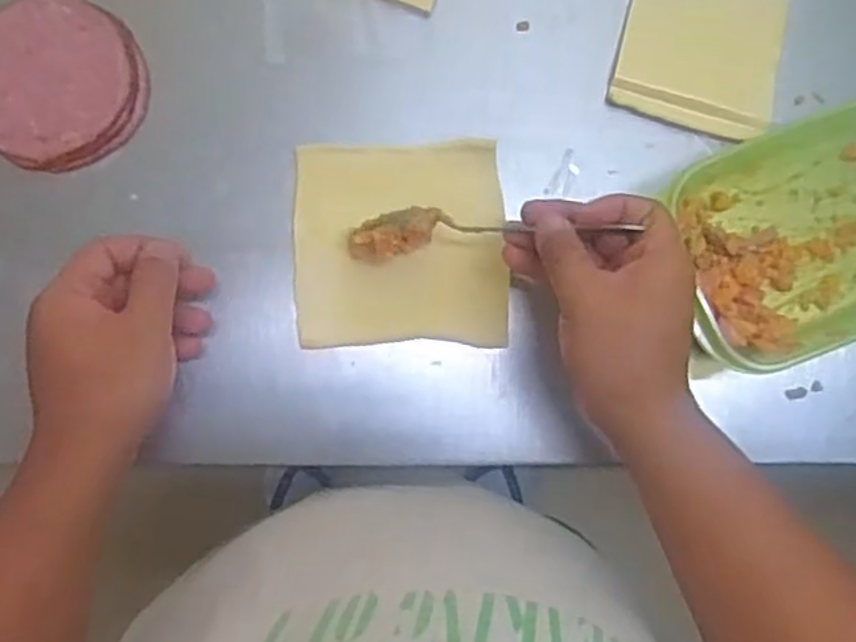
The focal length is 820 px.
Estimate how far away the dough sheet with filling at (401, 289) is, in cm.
49.7
